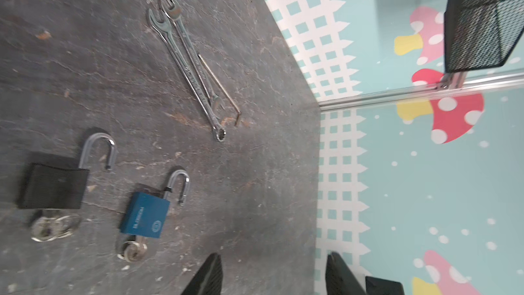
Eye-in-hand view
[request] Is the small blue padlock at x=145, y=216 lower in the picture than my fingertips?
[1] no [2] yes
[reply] 1
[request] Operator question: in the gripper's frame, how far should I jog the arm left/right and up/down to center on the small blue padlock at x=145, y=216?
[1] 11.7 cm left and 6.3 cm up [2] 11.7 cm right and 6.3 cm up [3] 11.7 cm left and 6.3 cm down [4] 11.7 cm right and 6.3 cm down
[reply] 3
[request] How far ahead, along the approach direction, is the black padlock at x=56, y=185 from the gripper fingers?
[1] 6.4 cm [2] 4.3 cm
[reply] 1
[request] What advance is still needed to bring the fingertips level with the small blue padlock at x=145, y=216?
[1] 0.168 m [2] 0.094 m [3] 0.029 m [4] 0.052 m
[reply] 2
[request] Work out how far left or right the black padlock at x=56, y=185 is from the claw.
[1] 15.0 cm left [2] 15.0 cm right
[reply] 1
